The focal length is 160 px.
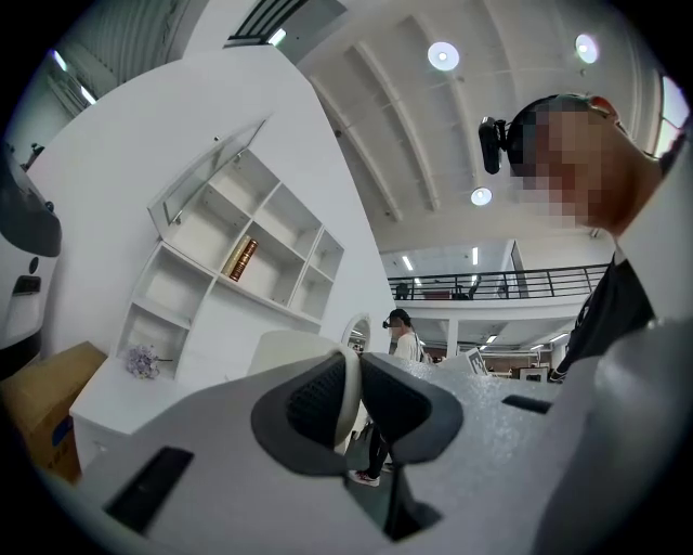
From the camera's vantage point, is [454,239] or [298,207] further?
[454,239]

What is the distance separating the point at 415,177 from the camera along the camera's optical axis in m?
4.014

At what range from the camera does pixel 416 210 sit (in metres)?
4.971

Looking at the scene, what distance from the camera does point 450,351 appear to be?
3.169m

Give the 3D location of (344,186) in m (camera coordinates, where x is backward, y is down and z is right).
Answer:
(-1.753, -1.037, -0.039)

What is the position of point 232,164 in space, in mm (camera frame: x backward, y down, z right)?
(-674, -611, -630)

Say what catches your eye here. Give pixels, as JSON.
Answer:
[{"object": "cup", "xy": [285, 350]}]

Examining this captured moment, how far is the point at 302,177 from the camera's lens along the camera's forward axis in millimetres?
1266

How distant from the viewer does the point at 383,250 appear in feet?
17.534

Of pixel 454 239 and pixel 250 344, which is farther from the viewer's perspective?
pixel 454 239

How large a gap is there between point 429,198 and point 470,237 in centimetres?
170.8

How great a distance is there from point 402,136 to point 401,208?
232.3 cm

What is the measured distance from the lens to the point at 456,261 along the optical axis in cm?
519.6

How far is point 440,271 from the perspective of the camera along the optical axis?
574.8cm

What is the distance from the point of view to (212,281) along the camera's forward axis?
574mm

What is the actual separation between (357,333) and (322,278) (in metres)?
0.955

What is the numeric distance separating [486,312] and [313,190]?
4.275 meters

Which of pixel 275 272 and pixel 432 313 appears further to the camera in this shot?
pixel 432 313
